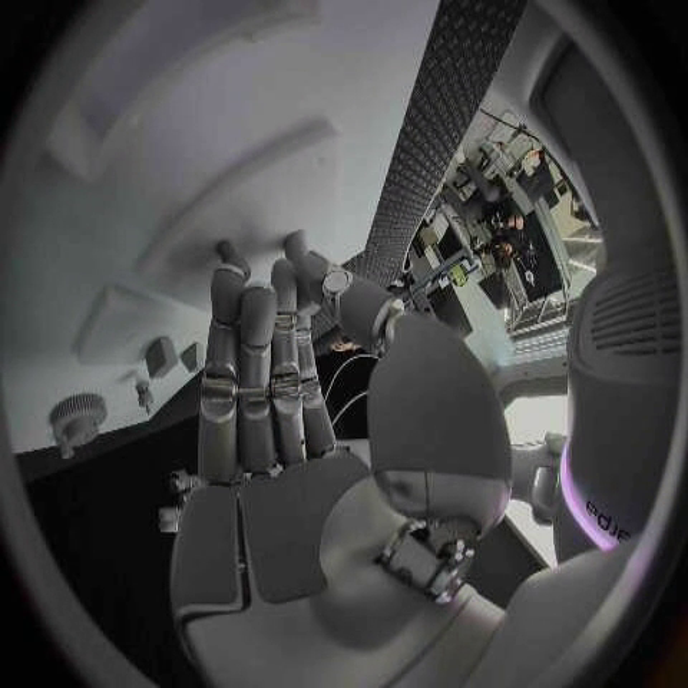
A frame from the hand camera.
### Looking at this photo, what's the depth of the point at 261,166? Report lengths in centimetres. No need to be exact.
Around 7 centimetres

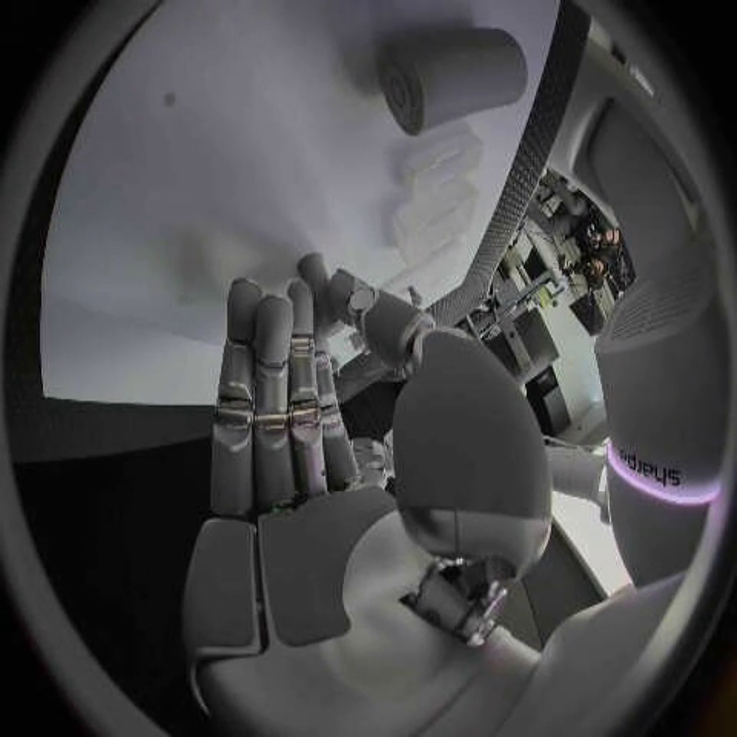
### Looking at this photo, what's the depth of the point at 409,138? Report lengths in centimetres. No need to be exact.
Around 8 centimetres

